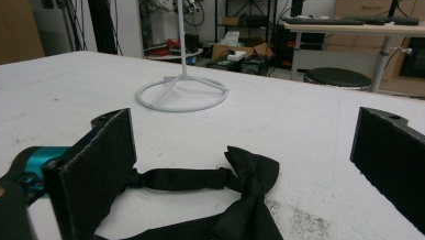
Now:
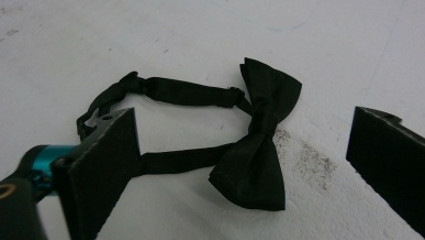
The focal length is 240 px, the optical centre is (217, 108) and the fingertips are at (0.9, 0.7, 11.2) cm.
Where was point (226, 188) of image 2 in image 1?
out of view
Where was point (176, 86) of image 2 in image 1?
[171, 173]
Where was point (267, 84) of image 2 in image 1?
[249, 162]
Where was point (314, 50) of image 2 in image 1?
[282, 140]
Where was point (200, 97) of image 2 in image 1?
[193, 180]
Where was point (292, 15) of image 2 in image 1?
[259, 120]
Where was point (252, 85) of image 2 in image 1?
[236, 165]
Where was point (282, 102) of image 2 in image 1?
[265, 175]
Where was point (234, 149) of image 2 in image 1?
[230, 210]
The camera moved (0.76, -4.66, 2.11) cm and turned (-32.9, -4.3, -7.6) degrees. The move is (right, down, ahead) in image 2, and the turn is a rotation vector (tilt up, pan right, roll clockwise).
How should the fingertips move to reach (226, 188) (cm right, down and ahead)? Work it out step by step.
Same point in image 1: out of view, so can't triangulate
Depth by eye ≈ 12.0 cm
Right of the camera = (x - centre x) · depth / focal length = (226 - 217) · 12.0 / 240 = 0.5 cm
Down from the camera = (y - centre y) · depth / focal length = (188 - 108) · 12.0 / 240 = 4.0 cm
Offset = (right, down, depth) - fingertips = (0.5, 4.0, 12.0) - (0.9, 0.7, 11.2) = (-0.4, 3.3, 0.8) cm
If I closed now, would that point be between the fingertips? no
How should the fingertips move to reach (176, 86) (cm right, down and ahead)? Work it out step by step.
Same point in image 1: (171, 173)
Lens distortion: small
With the camera's turn undone = (171, 173) rotated by (32.9, 4.3, 7.6) degrees = (190, 26)
Shift in y = 26 - 86 = -60 px
Pixels from centre = 26 - 108 = -82 px
Depth = (focal length · move down - pixels from centre · move ahead) / shift = (240 · (-4.66) - (-82) · 2.11) / (-60) = (-1118.4 - (-173.02)) / (-60) = -945.38 / (-60) = 15.8 cm
Right of the camera = (x - centre x) · depth / focal length = (176 - 217) · 15.8 / 240 = -2.7 cm
Down from the camera = (y - centre y) · depth / focal length = (86 - 108) · 15.8 / 240 = -1.4 cm
Offset = (right, down, depth) - fingertips = (-2.7, -1.4, 15.8) - (0.9, 0.7, 11.2) = (-3.6, -2.1, 4.6) cm
If I closed now, would that point be between the fingertips? no
